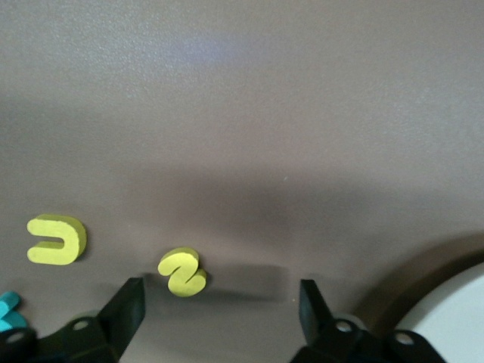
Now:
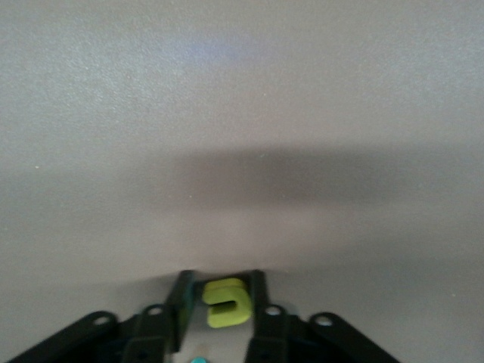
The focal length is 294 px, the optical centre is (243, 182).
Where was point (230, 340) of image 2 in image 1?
[52, 282]
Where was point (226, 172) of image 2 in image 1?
[89, 101]
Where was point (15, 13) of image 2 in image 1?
out of view
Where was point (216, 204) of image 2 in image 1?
[70, 132]
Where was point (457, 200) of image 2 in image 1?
[319, 205]
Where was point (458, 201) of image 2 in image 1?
[320, 207]
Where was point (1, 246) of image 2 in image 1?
out of view
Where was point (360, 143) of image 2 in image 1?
[235, 116]
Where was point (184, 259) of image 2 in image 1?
[21, 180]
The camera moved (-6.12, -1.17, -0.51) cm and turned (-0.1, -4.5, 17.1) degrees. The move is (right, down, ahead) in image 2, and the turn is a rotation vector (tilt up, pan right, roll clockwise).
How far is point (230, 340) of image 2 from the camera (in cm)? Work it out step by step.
Match in image 1: (52, 282)
Lens distortion: small
With the camera's turn undone = (52, 282) rotated by (0.1, 4.5, -17.1) degrees = (119, 324)
Parallax in x = 119 - 230 = -111 px
Pixels from centre = 119 - 243 = -124 px
Depth = (focal length * move right - pixels from centre * move ahead) / parallax = (294 * (-6.12) - (-124) * (-0.51)) / (-111) = (-1799.28 - 63.24) / (-111) = -1862.52 / (-111) = 16.8 cm
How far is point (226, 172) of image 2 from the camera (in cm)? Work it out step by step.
Match in image 1: (89, 101)
Lens distortion: small
With the camera's turn undone = (89, 101) rotated by (0.1, 4.5, -17.1) degrees = (101, 147)
Parallax in x = 101 - 226 = -125 px
Pixels from centre = 101 - 243 = -142 px
Depth = (focal length * move right - pixels from centre * move ahead) / parallax = (294 * (-6.12) - (-142) * (-0.51)) / (-125) = (-1799.28 - 72.42) / (-125) = -1871.7 / (-125) = 15.0 cm
